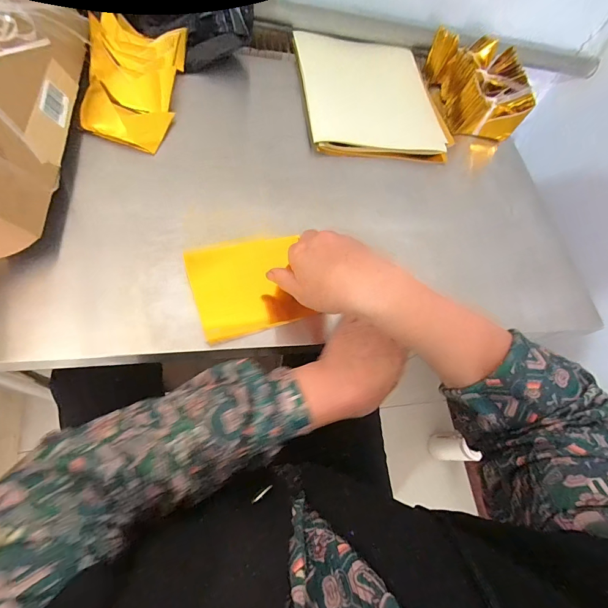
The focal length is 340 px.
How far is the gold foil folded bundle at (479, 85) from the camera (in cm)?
59.1
